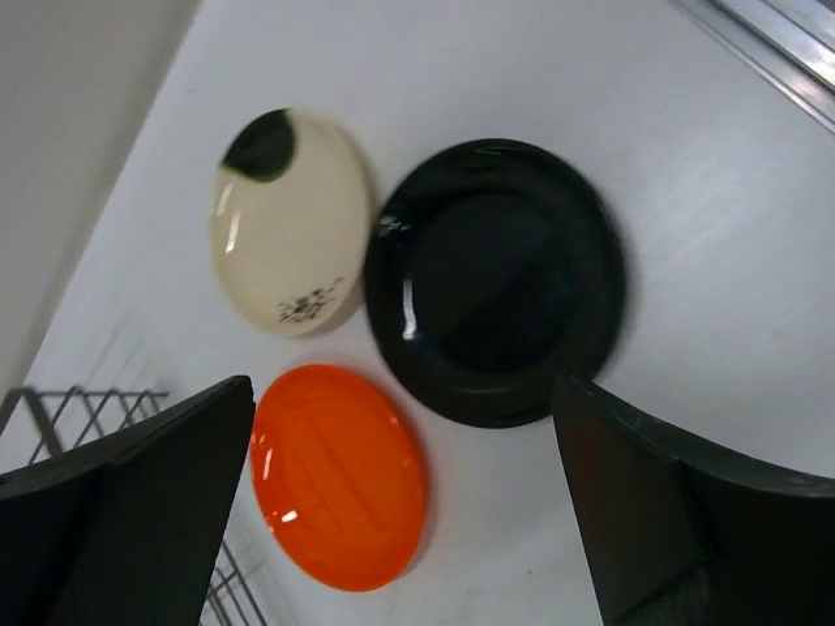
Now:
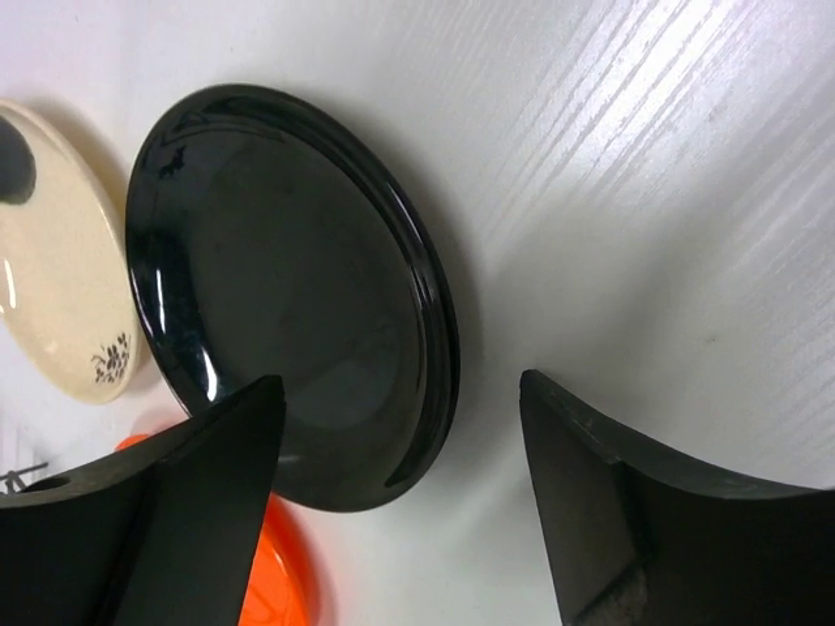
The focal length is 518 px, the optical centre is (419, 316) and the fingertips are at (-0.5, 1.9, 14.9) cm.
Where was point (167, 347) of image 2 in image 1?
[382, 289]
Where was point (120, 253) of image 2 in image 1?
[366, 219]
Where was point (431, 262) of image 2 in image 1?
[614, 282]
